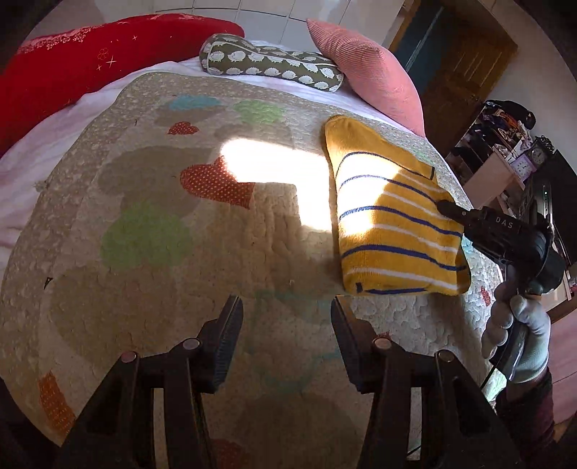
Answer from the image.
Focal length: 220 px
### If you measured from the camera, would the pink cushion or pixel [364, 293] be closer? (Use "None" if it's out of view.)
pixel [364, 293]

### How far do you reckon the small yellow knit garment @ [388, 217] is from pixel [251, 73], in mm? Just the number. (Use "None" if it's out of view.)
518

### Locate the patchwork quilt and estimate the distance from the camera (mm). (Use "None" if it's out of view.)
[144, 223], 184 millimetres

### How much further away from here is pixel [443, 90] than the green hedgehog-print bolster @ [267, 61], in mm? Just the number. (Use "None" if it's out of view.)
1351

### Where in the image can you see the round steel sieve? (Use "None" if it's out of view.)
None

